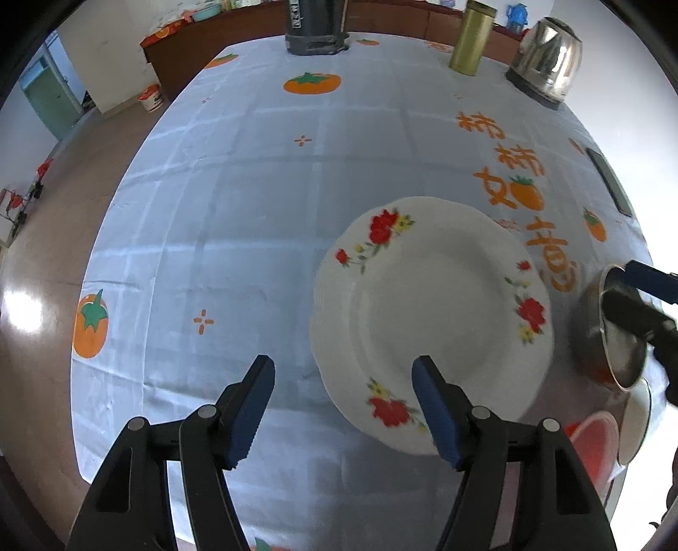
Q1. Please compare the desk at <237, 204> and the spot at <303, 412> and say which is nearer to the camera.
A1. the spot at <303, 412>

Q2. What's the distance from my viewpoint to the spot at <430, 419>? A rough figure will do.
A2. 3 inches

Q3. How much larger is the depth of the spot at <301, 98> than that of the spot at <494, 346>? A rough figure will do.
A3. 5 inches

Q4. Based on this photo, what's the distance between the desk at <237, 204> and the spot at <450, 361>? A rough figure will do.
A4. 9 inches

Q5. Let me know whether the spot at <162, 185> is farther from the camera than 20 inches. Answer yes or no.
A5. no

